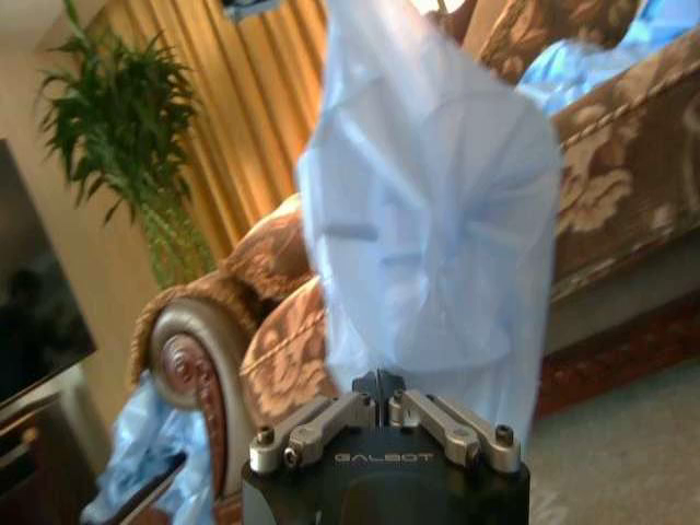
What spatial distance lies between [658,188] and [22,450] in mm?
2302

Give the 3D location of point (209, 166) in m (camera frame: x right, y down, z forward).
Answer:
(-1.044, -0.559, 2.567)

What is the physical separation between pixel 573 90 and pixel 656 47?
14.9cm

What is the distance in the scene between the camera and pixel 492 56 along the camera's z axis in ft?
3.882

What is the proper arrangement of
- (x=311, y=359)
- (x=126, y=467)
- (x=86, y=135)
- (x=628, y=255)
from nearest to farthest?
(x=628, y=255) → (x=311, y=359) → (x=126, y=467) → (x=86, y=135)

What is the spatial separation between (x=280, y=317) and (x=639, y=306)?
0.723 meters

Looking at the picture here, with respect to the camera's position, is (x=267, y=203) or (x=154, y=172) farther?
(x=267, y=203)

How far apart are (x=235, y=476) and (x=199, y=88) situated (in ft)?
7.077

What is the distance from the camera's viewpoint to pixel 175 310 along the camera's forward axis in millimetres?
947

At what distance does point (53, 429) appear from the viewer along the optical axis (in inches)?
68.69

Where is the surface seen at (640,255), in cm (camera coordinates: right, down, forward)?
(45.5, -1.7, 56.0)

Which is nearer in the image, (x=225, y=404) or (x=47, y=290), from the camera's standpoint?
(x=225, y=404)

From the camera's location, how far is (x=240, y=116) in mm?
2408

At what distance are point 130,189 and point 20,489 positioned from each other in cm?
111.2

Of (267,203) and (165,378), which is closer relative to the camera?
(165,378)

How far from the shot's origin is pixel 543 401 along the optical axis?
709 mm

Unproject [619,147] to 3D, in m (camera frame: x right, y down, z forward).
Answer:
(0.424, -0.147, 0.562)

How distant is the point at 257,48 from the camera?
90.62 inches

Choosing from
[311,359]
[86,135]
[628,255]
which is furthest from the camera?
[86,135]

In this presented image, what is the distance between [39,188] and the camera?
194.0 cm

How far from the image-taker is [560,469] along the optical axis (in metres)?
0.701

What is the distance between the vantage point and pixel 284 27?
2.227 meters

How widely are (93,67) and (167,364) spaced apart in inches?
56.06
